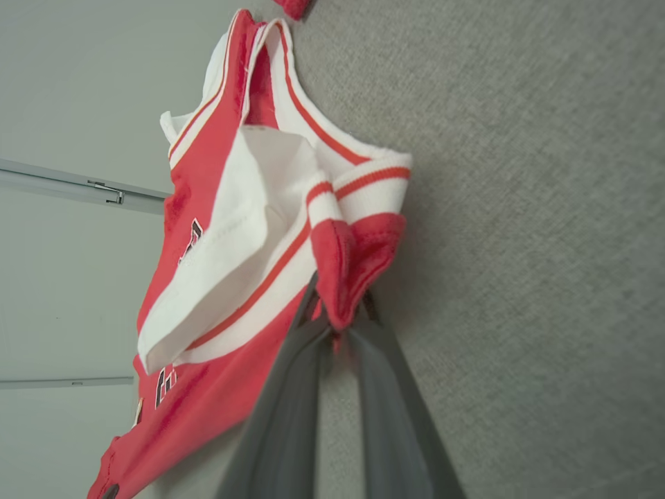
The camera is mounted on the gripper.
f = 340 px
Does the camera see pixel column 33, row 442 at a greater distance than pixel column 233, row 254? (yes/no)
yes
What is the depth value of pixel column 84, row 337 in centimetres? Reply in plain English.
About 99.4 cm from the camera.
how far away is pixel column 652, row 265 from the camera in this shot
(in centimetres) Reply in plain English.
7.1 cm or so.
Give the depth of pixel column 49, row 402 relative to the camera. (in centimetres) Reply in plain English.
Depth: 110.1 cm.
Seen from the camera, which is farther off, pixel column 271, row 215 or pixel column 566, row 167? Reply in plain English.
Pixel column 271, row 215, I'd say.
